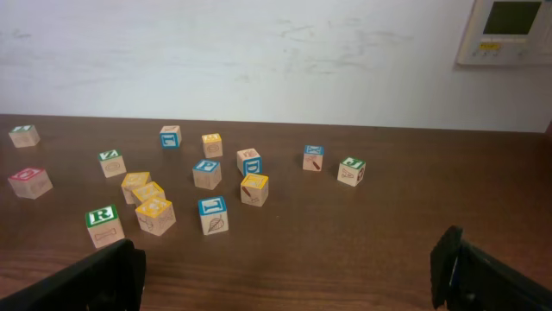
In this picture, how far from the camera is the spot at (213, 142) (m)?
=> 0.481
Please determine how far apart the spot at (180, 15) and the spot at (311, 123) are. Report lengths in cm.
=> 34.3
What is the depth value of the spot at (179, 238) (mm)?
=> 327
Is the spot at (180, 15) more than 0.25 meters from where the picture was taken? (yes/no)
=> yes
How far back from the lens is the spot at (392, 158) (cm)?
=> 50.4
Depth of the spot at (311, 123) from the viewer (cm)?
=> 63.1
